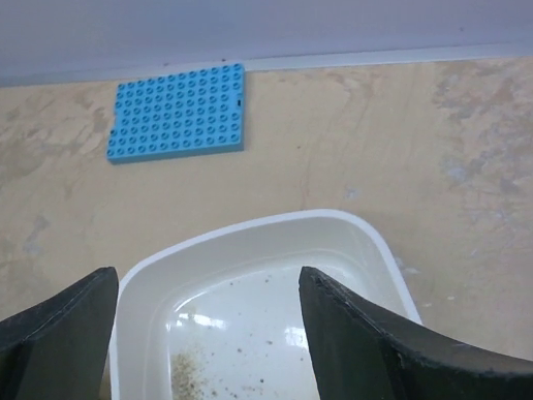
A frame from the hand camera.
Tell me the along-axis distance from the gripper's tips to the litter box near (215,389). Something like 6.0 centimeters.
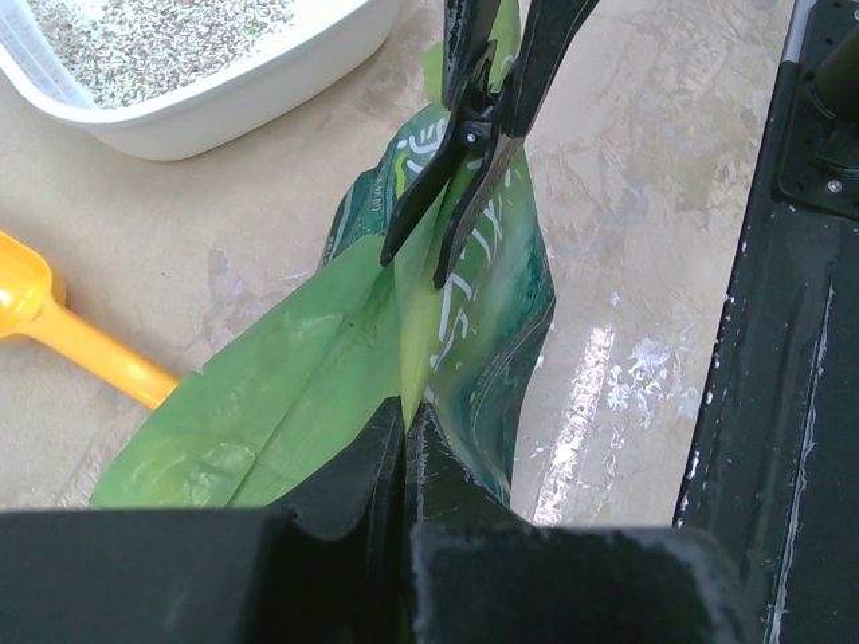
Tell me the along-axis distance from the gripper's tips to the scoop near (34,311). Something like 12.4 centimeters.
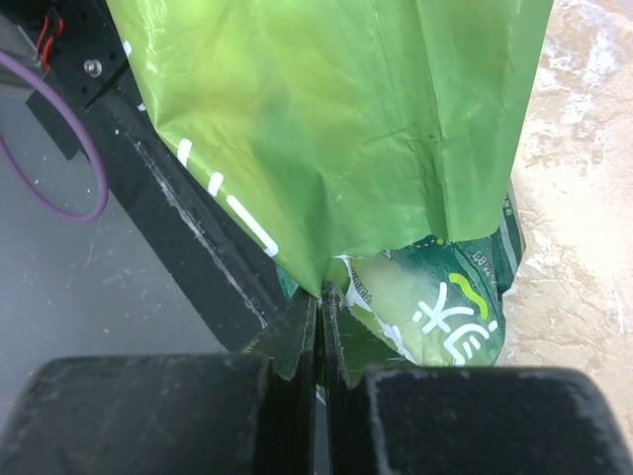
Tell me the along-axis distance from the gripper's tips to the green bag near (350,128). Something like 3.0 centimeters.
